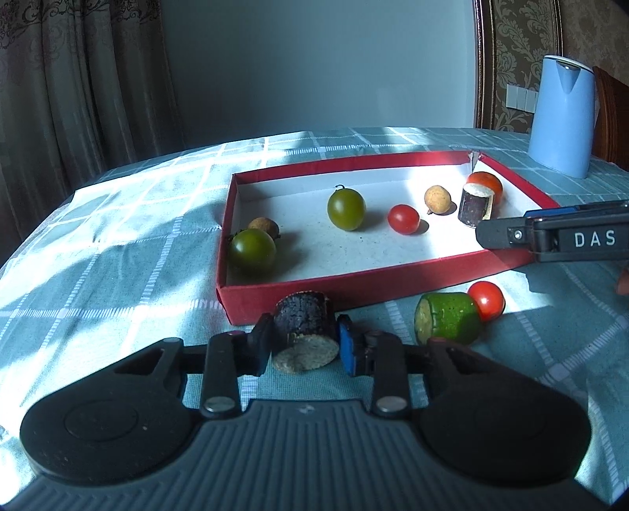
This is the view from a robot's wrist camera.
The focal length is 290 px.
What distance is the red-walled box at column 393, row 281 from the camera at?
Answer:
17.2 centimeters
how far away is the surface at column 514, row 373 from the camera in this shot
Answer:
6.1 centimeters
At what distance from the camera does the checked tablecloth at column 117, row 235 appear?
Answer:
28.5 centimeters
